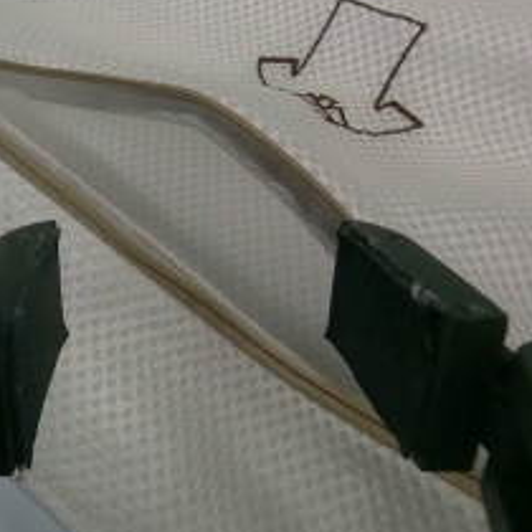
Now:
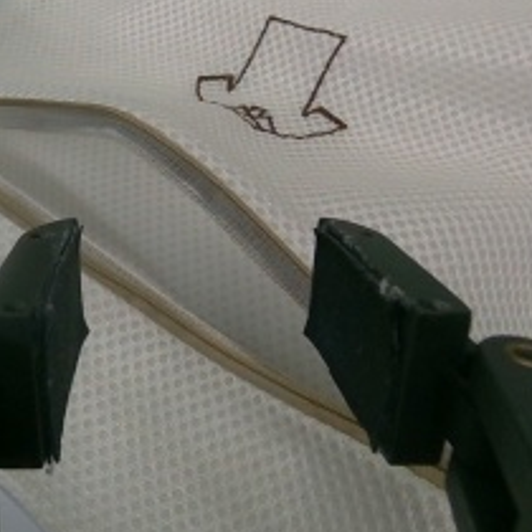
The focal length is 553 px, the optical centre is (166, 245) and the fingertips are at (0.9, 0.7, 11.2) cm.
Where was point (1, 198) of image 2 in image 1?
[47, 178]
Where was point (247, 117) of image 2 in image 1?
[317, 107]
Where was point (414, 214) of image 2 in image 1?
[498, 221]
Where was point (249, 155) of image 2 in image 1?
[320, 149]
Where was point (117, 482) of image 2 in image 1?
[143, 482]
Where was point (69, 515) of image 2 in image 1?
[91, 513]
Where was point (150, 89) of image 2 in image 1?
[207, 68]
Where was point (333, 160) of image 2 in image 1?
[409, 161]
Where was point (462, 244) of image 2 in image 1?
out of view
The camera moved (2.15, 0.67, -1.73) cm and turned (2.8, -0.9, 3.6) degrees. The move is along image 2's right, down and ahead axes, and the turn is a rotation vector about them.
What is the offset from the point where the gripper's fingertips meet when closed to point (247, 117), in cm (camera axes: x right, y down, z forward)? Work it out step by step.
In image 1: (317, 107)
Lens distortion: small
Without the rotation = (317, 107) rotated by (-2.8, 0.9, -3.6) degrees = (317, 125)
Disparity in x = 317 − 247 = 70 px
Pixels from centre = 317 − 166 = 151 px
Depth = (focal length × move right − pixels from centre × move ahead) / disparity = (553 × 2.15 − 151 × (-1.73)) / 70 = (1188.95 − (-261.23)) / 70 = 1450.18 / 70 = 20.7 cm
Right of the camera = (x − centre x) × depth / focal length = (247 − 166) × 20.7 / 553 = 3.0 cm
Down from the camera = (y − centre y) × depth / focal length = (117 − 245) × 20.7 / 553 = -4.8 cm
From the fingertips = (right, down, depth) − fingertips = (3.0, -4.8, 20.7) − (0.9, 0.7, 11.2) = (2.1, -5.5, 9.5) cm
Is that point where the fingertips would close? no
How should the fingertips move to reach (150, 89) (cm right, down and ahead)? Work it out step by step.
In image 1: (207, 68)
Lens distortion: small
Without the rotation = (207, 68) rotated by (-2.8, 0.9, -3.6) degrees = (205, 95)
Disparity in x = 205 − 150 = 55 px
Pixels from centre = 205 − 166 = 39 px
Depth = (focal length × move right − pixels from centre × move ahead) / disparity = (553 × 2.15 − 39 × (-1.73)) / 55 = (1188.95 − (-67.47)) / 55 = 1256.42 / 55 = 22.8 cm
Right of the camera = (x − centre x) × depth / focal length = (150 − 166) × 22.8 / 553 = -0.7 cm
Down from the camera = (y − centre y) × depth / focal length = (89 − 245) × 22.8 / 553 = -6.4 cm
From the fingertips = (right, down, depth) − fingertips = (-0.7, -6.4, 22.8) − (0.9, 0.7, 11.2) = (-1.6, -7.1, 11.6) cm
Is that point where the fingertips would close? no
